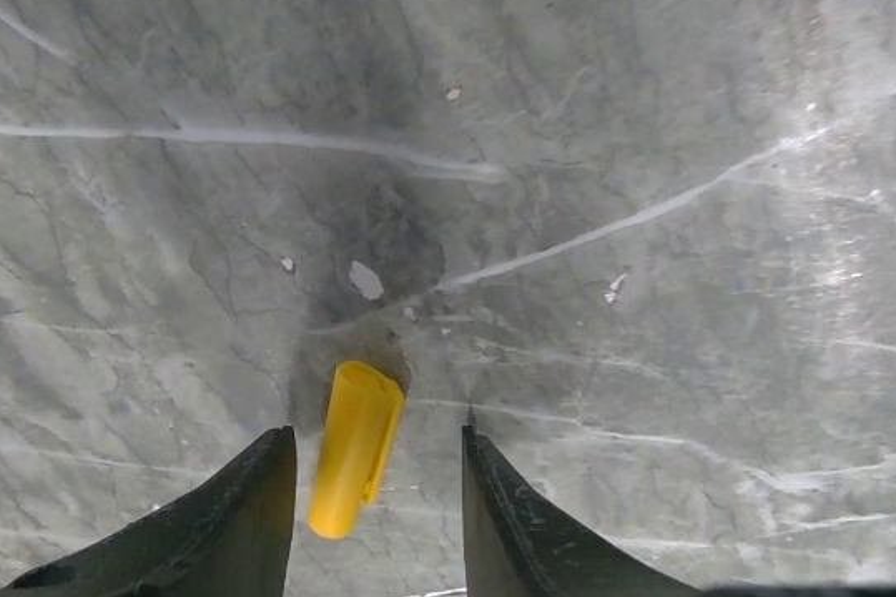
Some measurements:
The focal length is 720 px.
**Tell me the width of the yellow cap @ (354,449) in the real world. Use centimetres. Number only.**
1.4

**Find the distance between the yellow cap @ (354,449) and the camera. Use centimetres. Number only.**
15.0

